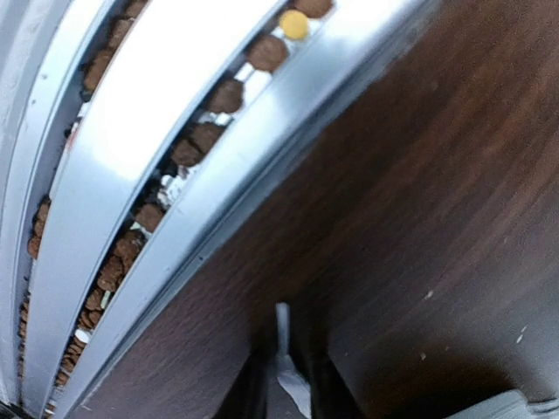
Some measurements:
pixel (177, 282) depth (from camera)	7.6 centimeters
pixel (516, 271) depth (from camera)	7.5 centimeters
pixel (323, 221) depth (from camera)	6.7 centimeters
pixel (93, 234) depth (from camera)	6.9 centimeters
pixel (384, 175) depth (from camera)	6.2 centimeters
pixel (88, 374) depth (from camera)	10.6 centimeters
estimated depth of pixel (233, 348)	8.9 centimeters
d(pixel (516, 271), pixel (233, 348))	9.7 centimeters
